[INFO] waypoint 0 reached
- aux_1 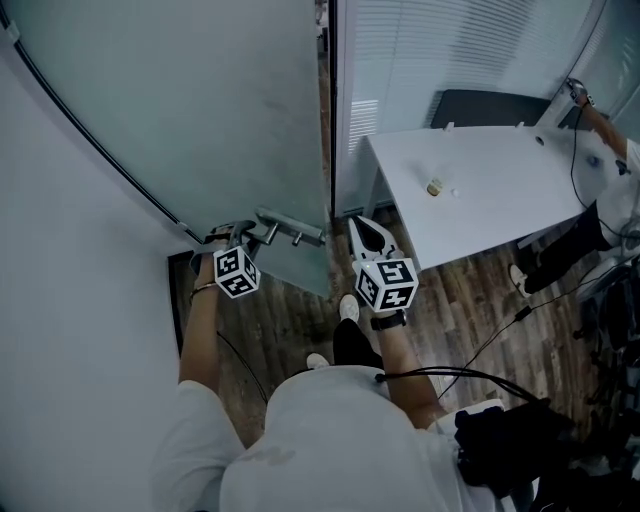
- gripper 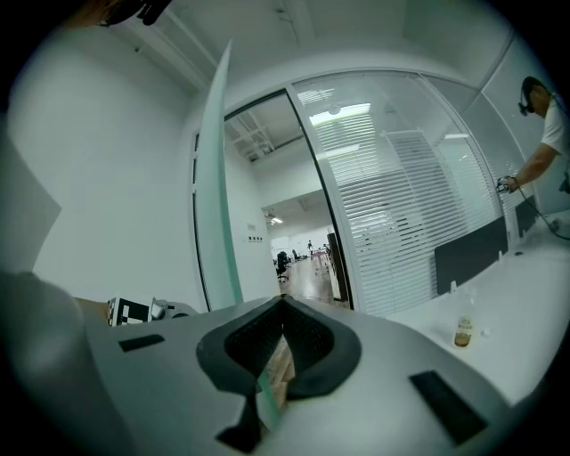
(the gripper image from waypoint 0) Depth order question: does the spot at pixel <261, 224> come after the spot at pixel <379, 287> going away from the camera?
Yes
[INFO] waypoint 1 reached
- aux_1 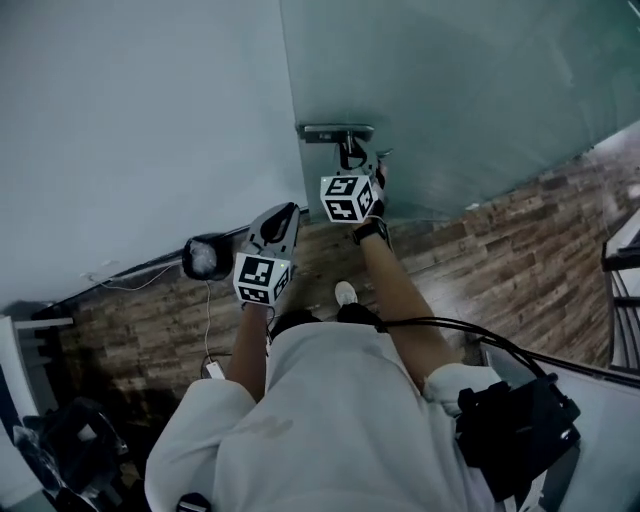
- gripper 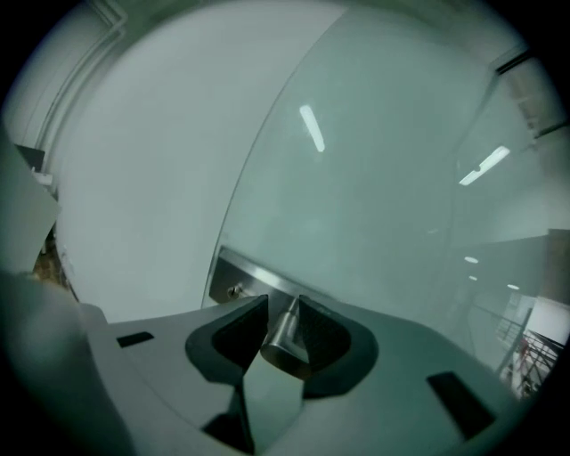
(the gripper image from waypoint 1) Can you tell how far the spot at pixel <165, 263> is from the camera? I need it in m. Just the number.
0.188
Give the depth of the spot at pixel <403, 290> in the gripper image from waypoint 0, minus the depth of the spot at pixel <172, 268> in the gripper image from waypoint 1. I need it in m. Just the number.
0.305
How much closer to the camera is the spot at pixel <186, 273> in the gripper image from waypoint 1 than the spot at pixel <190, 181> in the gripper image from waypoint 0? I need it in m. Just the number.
0.722
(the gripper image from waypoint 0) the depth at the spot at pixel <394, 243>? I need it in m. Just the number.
0.534
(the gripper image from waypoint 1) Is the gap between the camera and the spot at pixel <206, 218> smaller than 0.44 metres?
Yes
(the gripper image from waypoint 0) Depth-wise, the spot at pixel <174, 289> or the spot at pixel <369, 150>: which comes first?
spot at pixel <369, 150>
